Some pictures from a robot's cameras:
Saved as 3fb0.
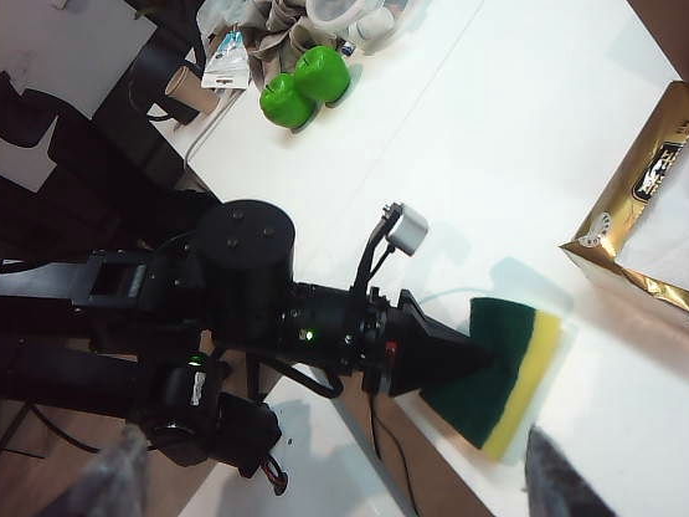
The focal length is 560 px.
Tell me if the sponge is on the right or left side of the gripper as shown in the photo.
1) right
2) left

1

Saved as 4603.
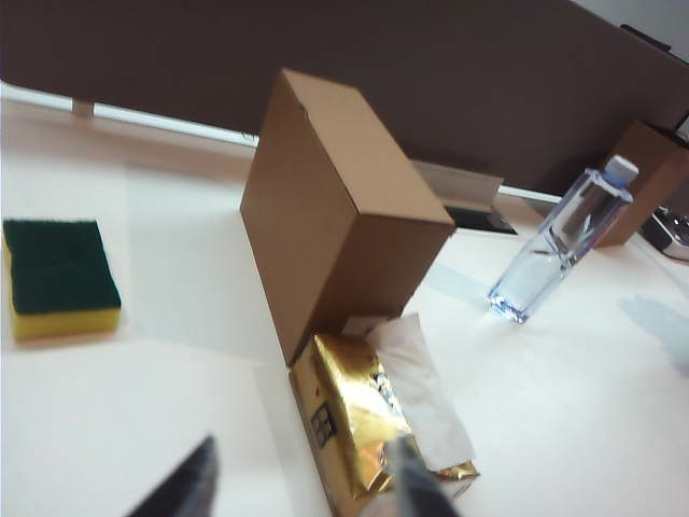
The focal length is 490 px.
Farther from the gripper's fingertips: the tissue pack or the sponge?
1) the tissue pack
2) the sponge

2

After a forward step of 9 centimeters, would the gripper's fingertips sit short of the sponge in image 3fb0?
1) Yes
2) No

1

